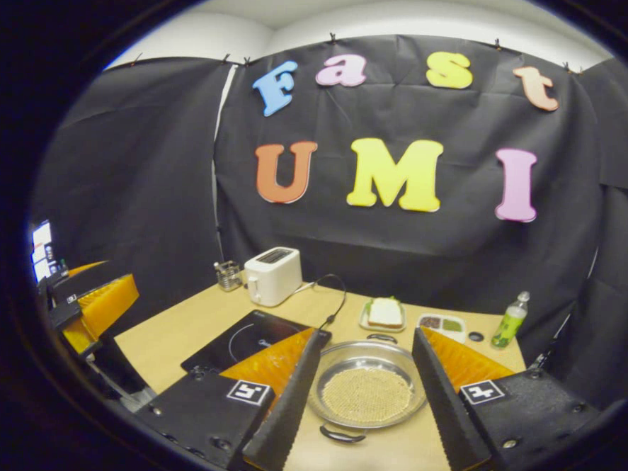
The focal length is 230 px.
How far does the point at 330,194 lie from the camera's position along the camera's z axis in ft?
3.017

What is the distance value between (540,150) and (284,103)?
1.161m

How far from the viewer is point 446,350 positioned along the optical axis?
0.091 m

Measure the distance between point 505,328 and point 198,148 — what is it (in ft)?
4.711

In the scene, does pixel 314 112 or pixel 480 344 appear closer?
pixel 480 344

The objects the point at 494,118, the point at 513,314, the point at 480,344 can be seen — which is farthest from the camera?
the point at 494,118

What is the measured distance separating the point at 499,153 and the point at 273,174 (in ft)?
3.168

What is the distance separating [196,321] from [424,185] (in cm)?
98.4

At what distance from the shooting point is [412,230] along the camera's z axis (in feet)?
2.670

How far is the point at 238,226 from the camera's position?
45.77 inches

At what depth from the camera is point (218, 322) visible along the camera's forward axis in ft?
2.118

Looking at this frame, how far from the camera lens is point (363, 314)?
0.699m

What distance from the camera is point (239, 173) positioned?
1.101 meters

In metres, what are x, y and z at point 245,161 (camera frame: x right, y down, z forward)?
(-0.366, -0.418, 1.074)

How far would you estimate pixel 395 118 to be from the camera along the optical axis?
767 mm

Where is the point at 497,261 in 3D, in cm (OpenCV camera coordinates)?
(69.6, 11.3, 66.0)

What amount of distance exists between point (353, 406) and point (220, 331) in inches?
17.69

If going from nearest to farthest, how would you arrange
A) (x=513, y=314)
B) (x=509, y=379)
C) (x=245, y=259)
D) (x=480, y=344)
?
(x=509, y=379)
(x=513, y=314)
(x=480, y=344)
(x=245, y=259)

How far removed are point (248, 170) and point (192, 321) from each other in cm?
81.1

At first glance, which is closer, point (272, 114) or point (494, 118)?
point (494, 118)

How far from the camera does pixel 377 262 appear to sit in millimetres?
896

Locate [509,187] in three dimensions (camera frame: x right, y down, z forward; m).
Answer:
(0.707, -0.219, 0.595)

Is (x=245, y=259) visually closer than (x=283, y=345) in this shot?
No
